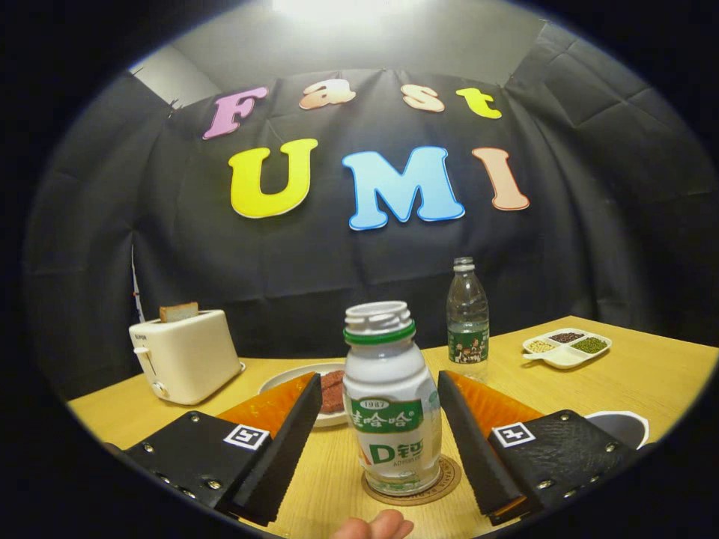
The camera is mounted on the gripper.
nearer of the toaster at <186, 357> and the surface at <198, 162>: The toaster at <186, 357>.
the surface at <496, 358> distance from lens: 352 millimeters.
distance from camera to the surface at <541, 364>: 284 millimeters.
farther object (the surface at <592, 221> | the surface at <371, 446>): The surface at <592, 221>.
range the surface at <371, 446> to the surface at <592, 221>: 935 millimeters.
